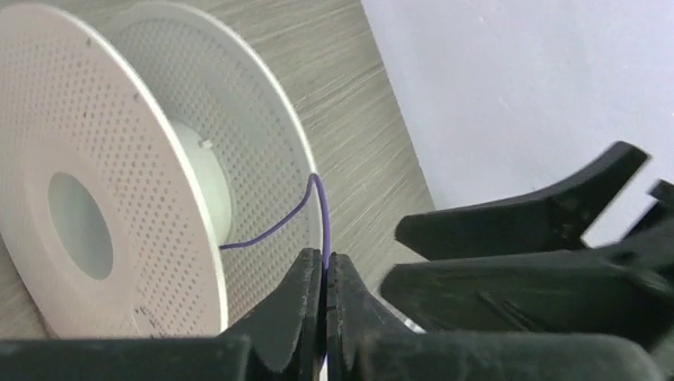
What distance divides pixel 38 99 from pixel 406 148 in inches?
20.77

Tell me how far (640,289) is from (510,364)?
145 millimetres

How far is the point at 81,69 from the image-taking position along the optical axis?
179 mm

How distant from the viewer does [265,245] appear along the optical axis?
9.81 inches

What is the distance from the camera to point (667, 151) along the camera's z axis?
570 mm

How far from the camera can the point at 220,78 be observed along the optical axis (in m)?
0.231

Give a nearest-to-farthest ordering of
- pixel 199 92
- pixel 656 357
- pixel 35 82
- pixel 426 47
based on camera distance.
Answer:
pixel 656 357 → pixel 35 82 → pixel 199 92 → pixel 426 47

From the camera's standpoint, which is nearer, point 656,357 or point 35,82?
point 656,357

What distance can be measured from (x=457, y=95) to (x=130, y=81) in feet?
1.826

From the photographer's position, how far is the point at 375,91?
639 mm

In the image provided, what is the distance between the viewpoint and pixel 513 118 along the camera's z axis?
641 mm

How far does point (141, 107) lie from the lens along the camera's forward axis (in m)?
0.167

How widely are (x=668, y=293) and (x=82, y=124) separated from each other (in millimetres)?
213

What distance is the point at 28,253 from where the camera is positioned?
0.890 feet

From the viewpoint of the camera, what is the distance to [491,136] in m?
0.665

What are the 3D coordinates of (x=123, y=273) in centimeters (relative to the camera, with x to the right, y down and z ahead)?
(-9.3, 3.6, 21.1)

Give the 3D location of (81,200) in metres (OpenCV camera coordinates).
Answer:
(-0.121, 0.005, 0.229)

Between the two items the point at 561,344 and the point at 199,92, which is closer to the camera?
the point at 561,344

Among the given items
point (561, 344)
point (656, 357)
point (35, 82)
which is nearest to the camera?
point (561, 344)

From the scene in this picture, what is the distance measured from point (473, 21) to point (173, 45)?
467 millimetres

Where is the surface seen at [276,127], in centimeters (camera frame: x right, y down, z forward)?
(-2.8, -2.8, 22.1)

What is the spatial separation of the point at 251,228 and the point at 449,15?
47.9cm
